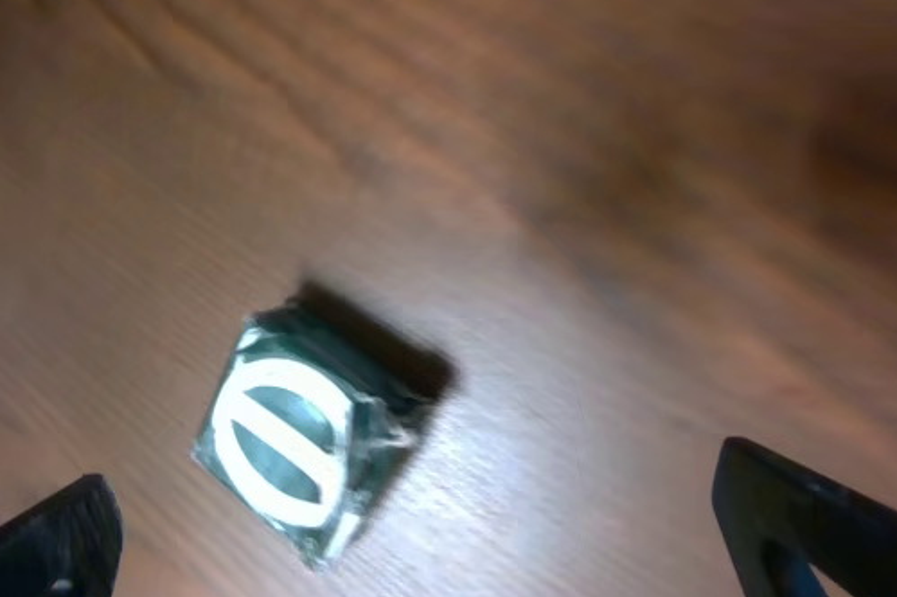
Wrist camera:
### what's the forward distance to the small dark green packet at x=308, y=437 from the fingertips along the tool axis
Report lengths in millimetres.
~67 millimetres.

### how far left or right do the fingers have to go to be in line with the small dark green packet at x=308, y=437
Report lengths in millimetres.
Left: 27 millimetres.

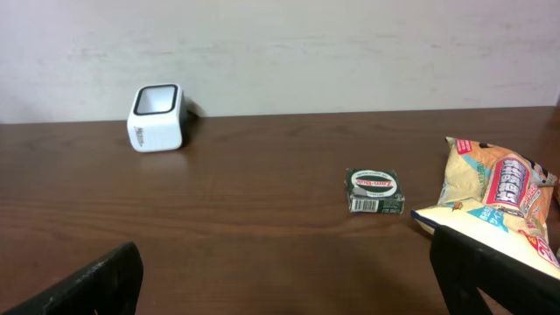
### what's the forward distance to the small dark green packet at x=374, y=192 from the fingertips along the tool axis
Report lengths in millimetres.
~222 millimetres.

### how far left or right do the fingers have to go to be in line with the small dark green packet at x=374, y=192
Report lengths in millimetres.
Right: 115 millimetres.

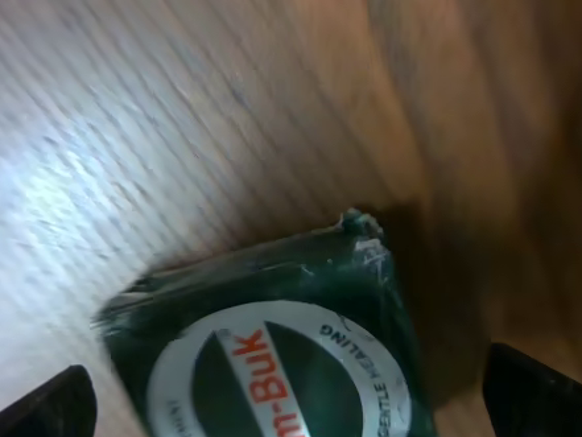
### how far left or right do the fingers have to go to be in line with the small dark green packet at x=260, y=342
Report lengths in millimetres.
Left: 3 millimetres.

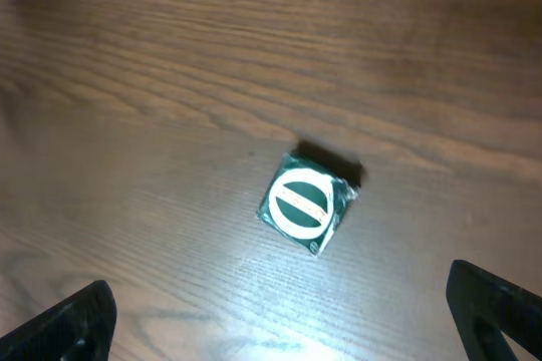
### how far left or right do the fingers have to go to be in line with the small dark green packet at x=309, y=196
Report lengths in millimetres.
Right: 30 millimetres.

